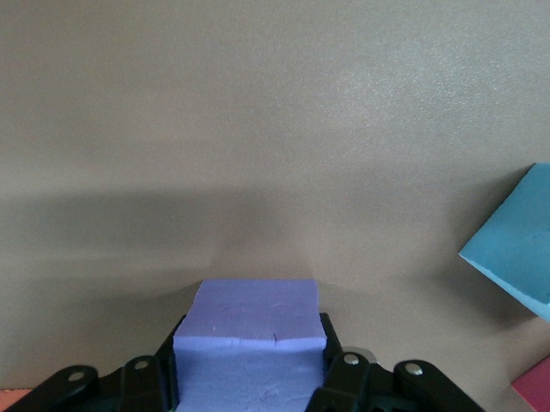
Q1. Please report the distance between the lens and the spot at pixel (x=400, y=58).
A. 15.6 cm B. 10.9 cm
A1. A

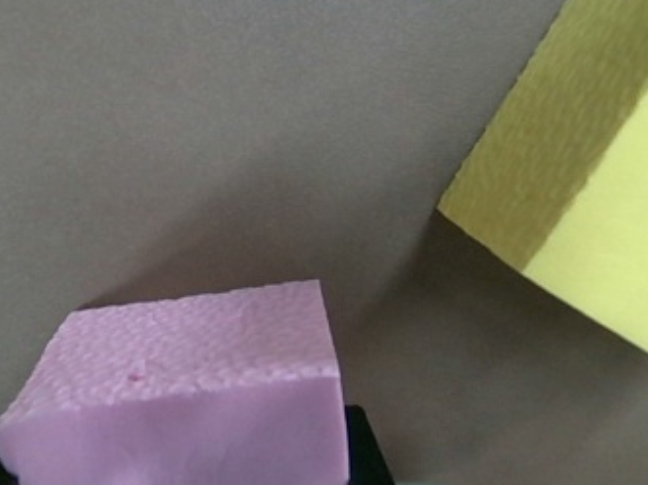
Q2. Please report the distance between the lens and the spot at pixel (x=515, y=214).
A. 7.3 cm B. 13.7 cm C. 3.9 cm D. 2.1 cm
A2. B

